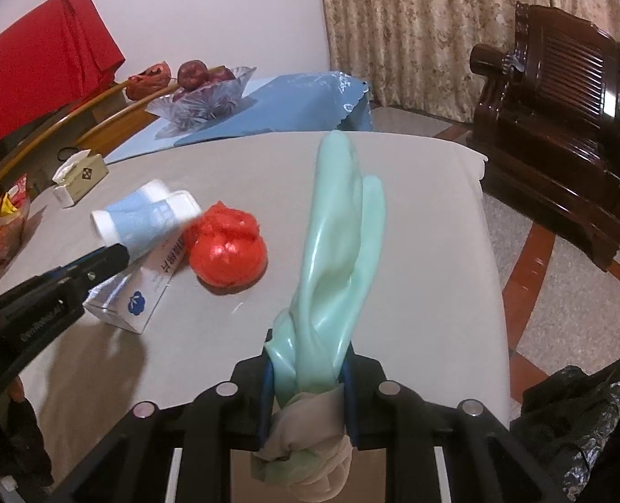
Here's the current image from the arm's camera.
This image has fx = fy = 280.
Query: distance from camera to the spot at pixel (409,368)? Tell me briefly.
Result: I'd estimate 0.135 m.
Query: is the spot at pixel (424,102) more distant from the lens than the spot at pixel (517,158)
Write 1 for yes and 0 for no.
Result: 1
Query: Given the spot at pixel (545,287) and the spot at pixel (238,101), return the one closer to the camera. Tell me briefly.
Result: the spot at pixel (238,101)
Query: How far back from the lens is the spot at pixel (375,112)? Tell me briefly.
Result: It's about 1.857 m away.
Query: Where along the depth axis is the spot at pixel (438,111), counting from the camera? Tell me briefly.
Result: About 1.696 m from the camera.
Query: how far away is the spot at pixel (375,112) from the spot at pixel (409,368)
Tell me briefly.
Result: My estimate is 2.094 m.
